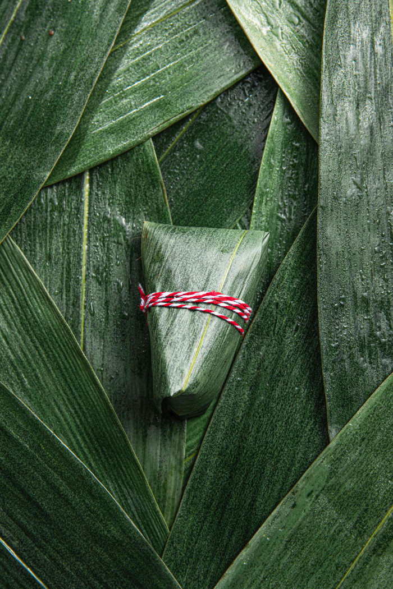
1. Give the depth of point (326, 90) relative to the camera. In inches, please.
Point (326, 90) sits 9.9 in from the camera.
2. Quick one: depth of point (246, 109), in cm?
Seen from the camera, point (246, 109) lies at a depth of 26.6 cm.
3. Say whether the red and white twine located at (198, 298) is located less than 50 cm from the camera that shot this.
Yep.
